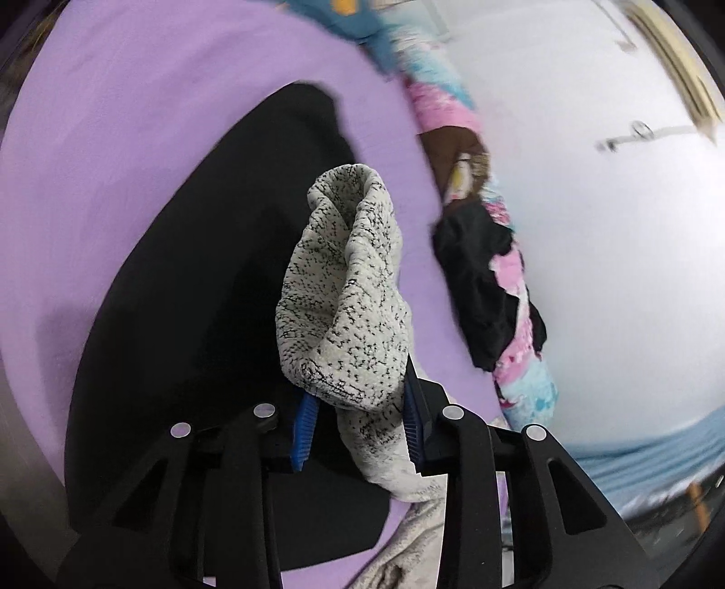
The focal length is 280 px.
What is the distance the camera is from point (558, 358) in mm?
1245

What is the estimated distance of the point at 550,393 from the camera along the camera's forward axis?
98.5cm

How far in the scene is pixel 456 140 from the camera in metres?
0.797

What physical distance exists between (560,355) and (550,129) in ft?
3.911

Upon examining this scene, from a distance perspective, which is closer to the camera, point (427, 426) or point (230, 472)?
point (230, 472)

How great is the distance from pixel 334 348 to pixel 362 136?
517mm

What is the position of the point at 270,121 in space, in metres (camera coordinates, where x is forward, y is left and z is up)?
(0.213, 0.083, 0.163)

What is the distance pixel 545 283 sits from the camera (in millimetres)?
1194

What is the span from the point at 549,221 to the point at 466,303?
2.864ft

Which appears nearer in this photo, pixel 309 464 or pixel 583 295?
pixel 309 464

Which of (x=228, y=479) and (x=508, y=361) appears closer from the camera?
(x=228, y=479)

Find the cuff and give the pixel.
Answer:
[345,290]

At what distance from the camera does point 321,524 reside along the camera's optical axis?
16.4 cm

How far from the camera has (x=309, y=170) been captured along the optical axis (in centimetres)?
23.4

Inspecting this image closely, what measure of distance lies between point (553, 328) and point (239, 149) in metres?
1.559

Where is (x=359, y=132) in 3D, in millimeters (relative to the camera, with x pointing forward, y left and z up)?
(480, 1, 322)

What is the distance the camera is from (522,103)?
953 millimetres

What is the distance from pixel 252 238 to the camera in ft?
0.625
